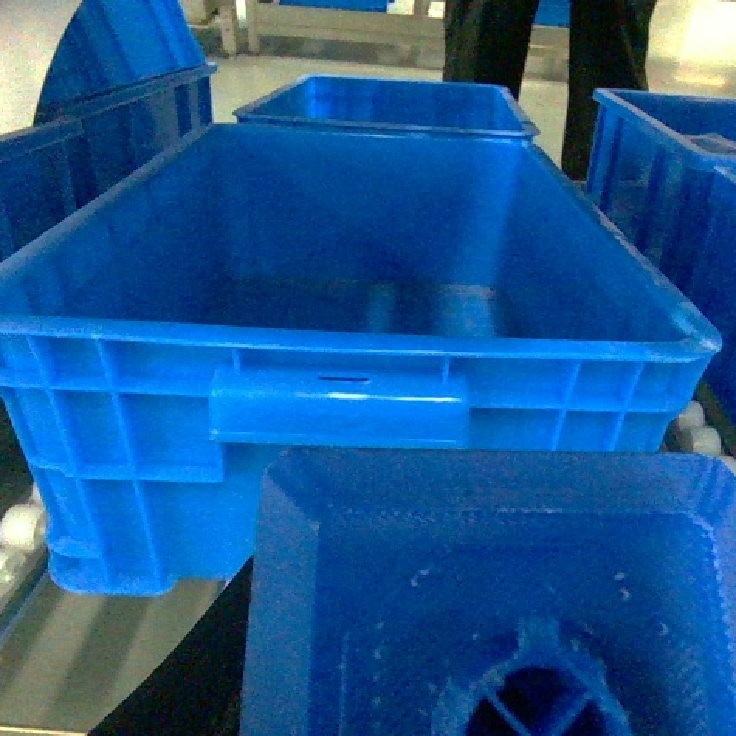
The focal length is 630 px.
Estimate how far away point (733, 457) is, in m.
0.483
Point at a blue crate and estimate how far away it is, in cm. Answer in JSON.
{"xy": [245, 302], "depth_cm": 61.5}
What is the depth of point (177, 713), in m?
0.061
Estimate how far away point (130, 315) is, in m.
0.397
